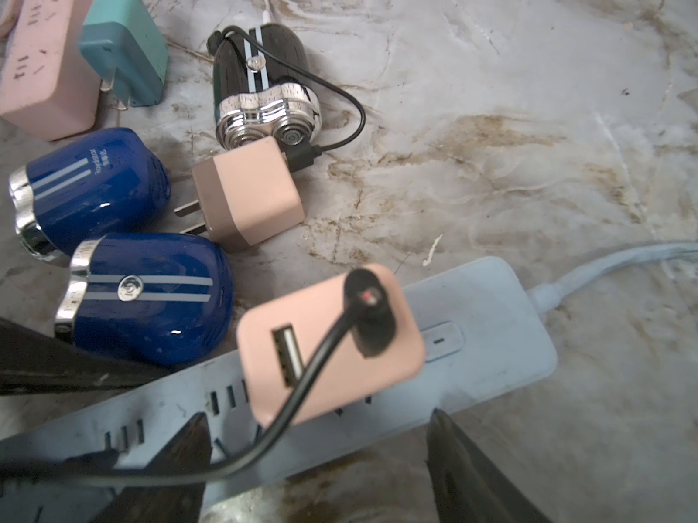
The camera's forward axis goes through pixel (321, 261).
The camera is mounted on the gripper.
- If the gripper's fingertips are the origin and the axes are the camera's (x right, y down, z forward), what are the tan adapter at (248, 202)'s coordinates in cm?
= (-3.3, -7.5, 3.8)
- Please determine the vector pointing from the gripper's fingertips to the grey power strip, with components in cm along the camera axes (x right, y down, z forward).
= (5.9, -2.4, 0.9)
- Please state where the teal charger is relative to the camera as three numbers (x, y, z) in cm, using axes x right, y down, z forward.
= (-10.8, -10.9, 16.1)
